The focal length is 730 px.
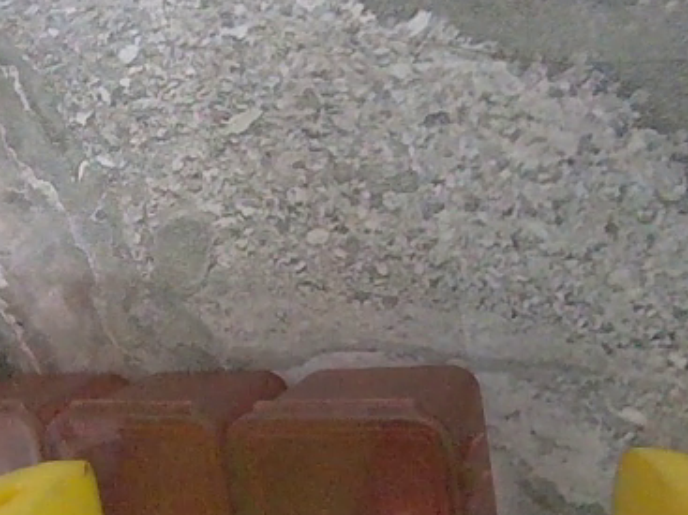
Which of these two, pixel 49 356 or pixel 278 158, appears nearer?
pixel 278 158

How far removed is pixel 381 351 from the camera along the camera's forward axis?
106 millimetres

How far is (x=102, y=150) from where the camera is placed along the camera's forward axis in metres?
0.118

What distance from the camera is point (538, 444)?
99 mm

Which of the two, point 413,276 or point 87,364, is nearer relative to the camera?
point 413,276

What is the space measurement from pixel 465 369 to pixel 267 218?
36 mm

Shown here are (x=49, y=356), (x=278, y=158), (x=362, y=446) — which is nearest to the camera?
(x=362, y=446)

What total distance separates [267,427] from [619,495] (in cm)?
4.5

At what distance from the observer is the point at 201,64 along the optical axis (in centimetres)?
10.9

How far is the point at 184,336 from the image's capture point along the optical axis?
4.63 inches

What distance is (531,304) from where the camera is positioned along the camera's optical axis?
0.097 meters

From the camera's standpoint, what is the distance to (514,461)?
10.1 cm

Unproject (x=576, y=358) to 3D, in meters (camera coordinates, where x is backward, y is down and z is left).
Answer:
(-0.096, 0.013, -0.030)

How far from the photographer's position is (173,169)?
114mm

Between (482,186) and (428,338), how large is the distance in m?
0.022

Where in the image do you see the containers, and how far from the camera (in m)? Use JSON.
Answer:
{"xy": [291, 504], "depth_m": 0.089}

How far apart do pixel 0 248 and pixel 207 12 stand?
5.8 cm

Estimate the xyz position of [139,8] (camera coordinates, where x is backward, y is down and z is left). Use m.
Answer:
(-0.111, -0.039, 0.032)
